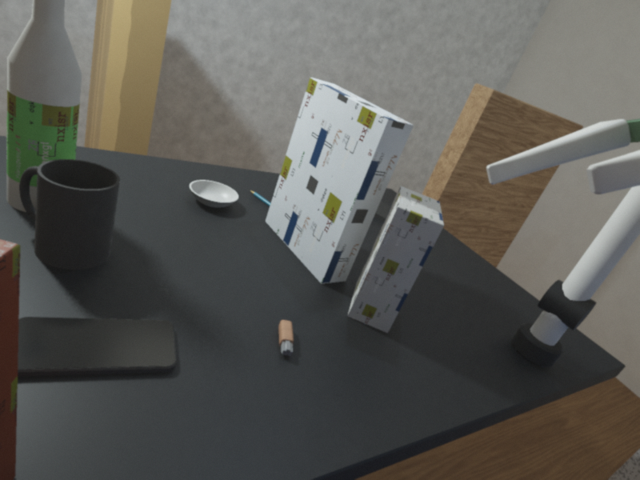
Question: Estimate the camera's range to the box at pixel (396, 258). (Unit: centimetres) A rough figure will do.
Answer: I'd say 54 centimetres.

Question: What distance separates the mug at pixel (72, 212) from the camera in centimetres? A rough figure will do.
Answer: Around 45 centimetres.

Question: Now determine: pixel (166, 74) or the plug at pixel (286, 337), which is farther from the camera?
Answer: That would be pixel (166, 74).

